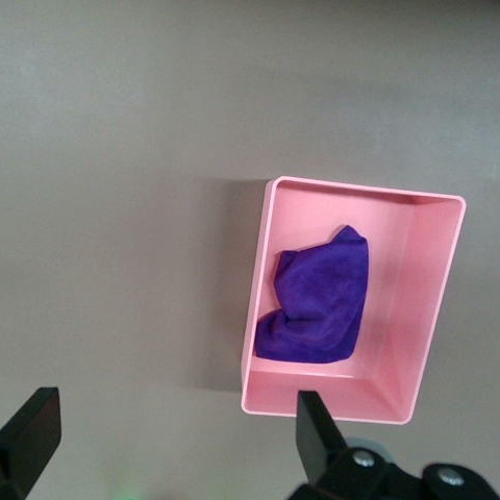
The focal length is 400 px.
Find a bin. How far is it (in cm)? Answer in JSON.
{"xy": [435, 302], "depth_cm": 52.3}
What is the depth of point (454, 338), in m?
0.639
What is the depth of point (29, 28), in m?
0.521
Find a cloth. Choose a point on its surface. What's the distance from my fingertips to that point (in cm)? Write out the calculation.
Where the fingertips would meet: pixel (182, 398), depth: about 16.4 cm
Cloth: pixel (315, 302), depth: about 58.6 cm
Forward = object depth - fingertip depth = 58.6 - 16.4 = 42.2 cm
Right of the fingertips: about 16.5 cm
Down from the fingertips: about 1.4 cm
Total distance = sqrt(forward^2 + right^2 + down^2) = sqrt(42.2^2 + 16.5^2 + 1.4^2) = 45.3 cm
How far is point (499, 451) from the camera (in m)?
0.690
